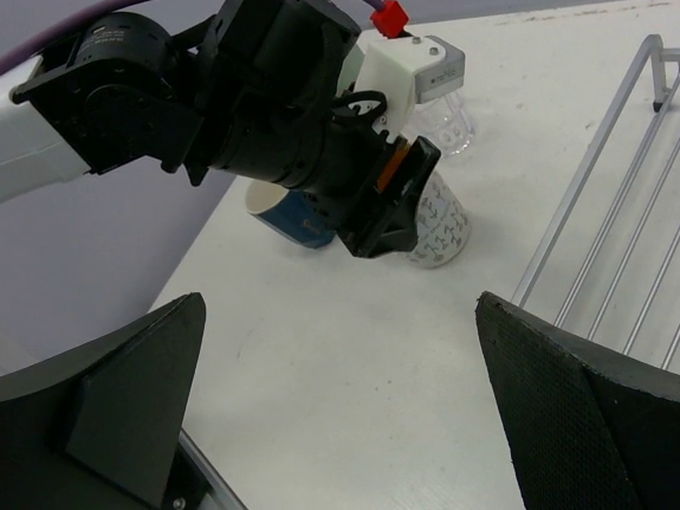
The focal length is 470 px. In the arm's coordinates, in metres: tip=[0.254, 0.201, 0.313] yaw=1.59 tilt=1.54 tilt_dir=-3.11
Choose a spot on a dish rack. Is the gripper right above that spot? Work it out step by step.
Dish rack: pixel (617, 272)
Spot straight below the gripper: (566, 461)
Error right in the picture ≈ 0.082 m
Error up in the picture ≈ 0.135 m
Picture right, in the arm's axes = (cos(yaw), sin(yaw)) = (cos(1.59), sin(1.59)) = (-0.019, 1.000)
Picture up, in the arm's axes = (-sin(yaw), cos(yaw)) = (-1.000, -0.019)
Move = error right * picture right + error up * picture up = 0.082 * (-0.019, 1.000) + 0.135 * (-1.000, -0.019) = (-0.137, 0.079) m
Goal = tip + move = (0.254, 0.201) + (-0.137, 0.079) = (0.117, 0.280) m
Length of the move = sqrt((-0.137)^2 + 0.079^2) = 0.158 m
Lined up (within 0.02 m)? 0.158 >= 0.02, so no
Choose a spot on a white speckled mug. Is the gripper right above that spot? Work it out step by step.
White speckled mug: pixel (444, 228)
Spot straight below the gripper: (566, 461)
Error right in the picture ≈ -0.045 m
Error up in the picture ≈ 0.207 m
Picture right, in the arm's axes = (cos(yaw), sin(yaw)) = (cos(1.59), sin(1.59)) = (-0.019, 1.000)
Picture up, in the arm's axes = (-sin(yaw), cos(yaw)) = (-1.000, -0.019)
Move = error right * picture right + error up * picture up = -0.045 * (-0.019, 1.000) + 0.207 * (-1.000, -0.019) = (-0.206, -0.049) m
Goal = tip + move = (0.254, 0.201) + (-0.206, -0.049) = (0.048, 0.152) m
Length of the move = sqrt((-0.206)^2 + (-0.049)^2) = 0.212 m
Lined up (within 0.02 m)? 0.212 >= 0.02, so no
